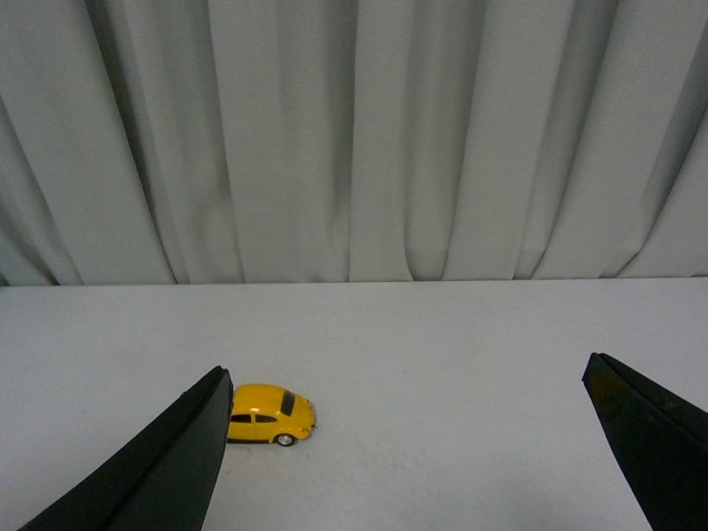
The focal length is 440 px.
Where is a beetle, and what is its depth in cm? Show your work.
Position in the image: (269, 412)
Edges: (270, 443), (274, 385)
Apparent span = sqrt((274 - 270)**2 + (443 - 385)**2) = 58 px
Actual span ~ 4.9 cm
Distance from the camera = focal length * actual span / apparent span = 440 * 4.9 / 58 = 37.2 cm
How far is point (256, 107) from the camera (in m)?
0.449
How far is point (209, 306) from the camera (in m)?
0.569
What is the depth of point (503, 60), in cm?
42.1
